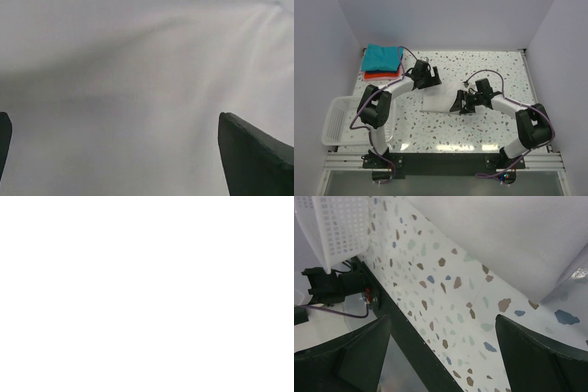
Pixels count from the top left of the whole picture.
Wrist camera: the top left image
> how far is the hand from the folded white t-shirt near (x=136, y=104) at the finger tips
Answer in centimetres.
I estimate 7.4 centimeters.
